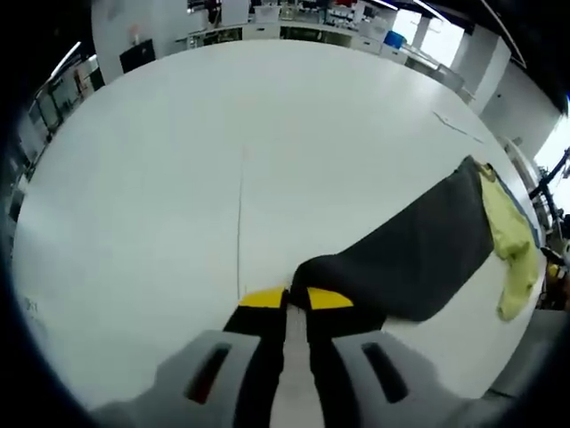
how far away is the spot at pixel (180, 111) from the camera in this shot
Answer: 0.237m
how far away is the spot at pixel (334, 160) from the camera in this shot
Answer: 0.199m
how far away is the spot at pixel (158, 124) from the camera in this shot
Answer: 0.220m
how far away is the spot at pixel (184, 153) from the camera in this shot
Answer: 0.189m
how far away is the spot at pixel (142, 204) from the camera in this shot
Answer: 0.152m
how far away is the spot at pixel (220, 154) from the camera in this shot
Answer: 0.191m
